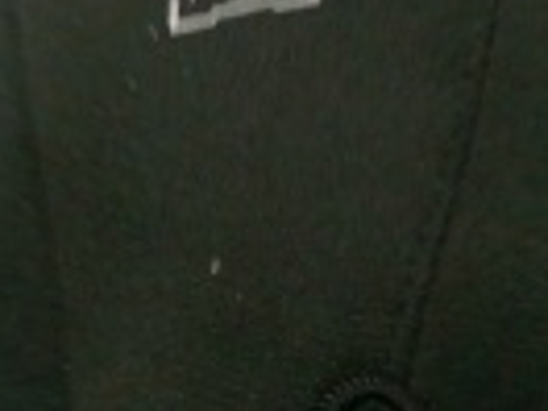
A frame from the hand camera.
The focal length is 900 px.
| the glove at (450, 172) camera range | 0.088 m |
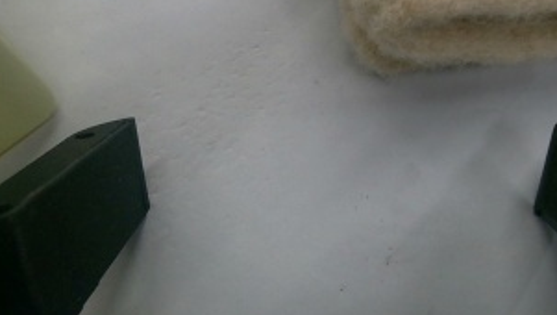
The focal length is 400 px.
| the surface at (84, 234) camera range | 0.070 m |
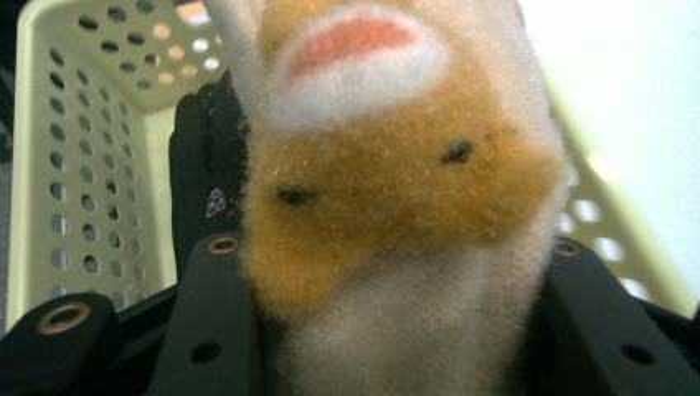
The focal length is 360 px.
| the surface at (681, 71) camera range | 0.227 m |
